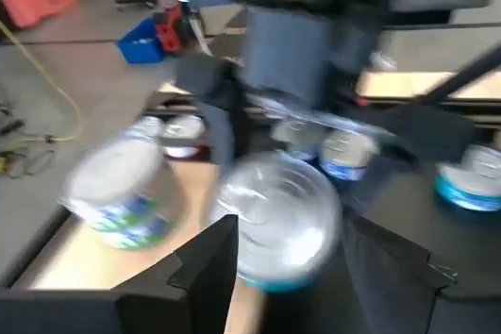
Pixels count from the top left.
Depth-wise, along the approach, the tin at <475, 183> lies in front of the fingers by 250 millimetres.
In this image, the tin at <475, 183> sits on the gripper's right.
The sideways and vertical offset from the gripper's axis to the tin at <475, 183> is 250 millimetres to the right and 84 millimetres down.
